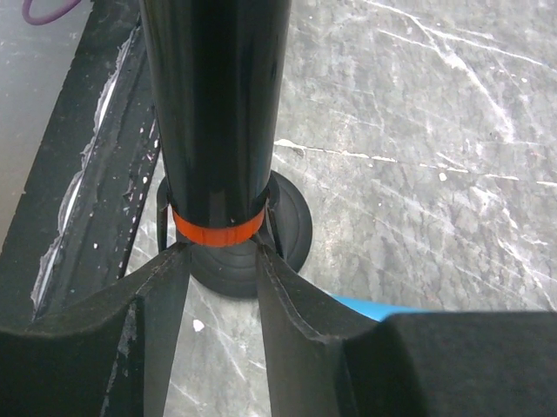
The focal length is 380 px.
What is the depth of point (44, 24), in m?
0.42
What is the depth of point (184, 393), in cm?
29.4
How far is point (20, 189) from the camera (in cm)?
35.7
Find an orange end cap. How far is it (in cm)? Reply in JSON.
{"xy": [226, 236], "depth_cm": 12.6}
